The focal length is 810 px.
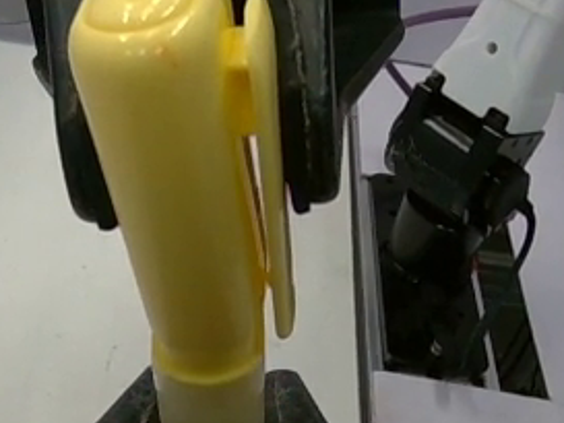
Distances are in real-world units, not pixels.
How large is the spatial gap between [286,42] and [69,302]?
45.4 centimetres

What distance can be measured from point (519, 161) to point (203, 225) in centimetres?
45.1

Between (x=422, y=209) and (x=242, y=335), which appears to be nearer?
(x=242, y=335)

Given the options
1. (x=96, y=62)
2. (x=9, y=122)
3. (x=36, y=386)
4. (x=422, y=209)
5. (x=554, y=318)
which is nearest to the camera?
(x=96, y=62)

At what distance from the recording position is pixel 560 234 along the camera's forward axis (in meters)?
0.675

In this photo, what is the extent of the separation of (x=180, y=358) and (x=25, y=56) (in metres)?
0.682

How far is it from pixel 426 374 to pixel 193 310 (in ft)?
1.494

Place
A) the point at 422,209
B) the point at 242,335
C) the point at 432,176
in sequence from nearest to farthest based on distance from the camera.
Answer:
the point at 242,335
the point at 432,176
the point at 422,209

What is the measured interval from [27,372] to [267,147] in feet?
1.391

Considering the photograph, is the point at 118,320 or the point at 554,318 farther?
the point at 554,318

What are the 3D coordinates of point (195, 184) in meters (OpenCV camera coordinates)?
(-0.009, -0.003, 0.082)

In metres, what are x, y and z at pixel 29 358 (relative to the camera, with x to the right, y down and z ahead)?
(-0.152, 0.088, 0.478)

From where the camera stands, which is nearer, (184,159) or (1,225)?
(184,159)

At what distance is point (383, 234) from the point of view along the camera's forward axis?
610 mm

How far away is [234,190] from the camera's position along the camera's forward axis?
0.281ft

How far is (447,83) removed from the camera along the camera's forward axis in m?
0.496

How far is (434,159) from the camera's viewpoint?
50.6 cm

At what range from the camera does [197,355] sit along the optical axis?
9.8cm

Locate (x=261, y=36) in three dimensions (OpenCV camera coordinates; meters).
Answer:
(-0.002, -0.018, 0.086)

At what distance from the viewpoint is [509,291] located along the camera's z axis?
604mm

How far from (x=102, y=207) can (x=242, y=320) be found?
0.84 inches

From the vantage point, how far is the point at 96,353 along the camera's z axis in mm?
490

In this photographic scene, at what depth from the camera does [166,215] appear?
8.4 centimetres
